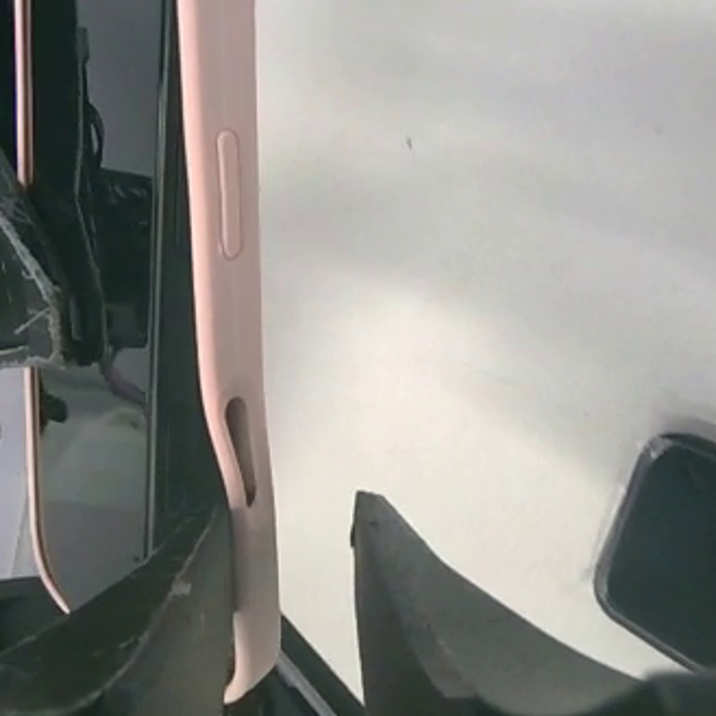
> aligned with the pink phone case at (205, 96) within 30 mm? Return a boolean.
False
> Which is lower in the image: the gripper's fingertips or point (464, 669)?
Point (464, 669).
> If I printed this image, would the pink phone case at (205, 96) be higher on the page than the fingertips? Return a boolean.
True.
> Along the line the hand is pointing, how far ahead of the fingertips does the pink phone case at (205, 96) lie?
0.031 m.
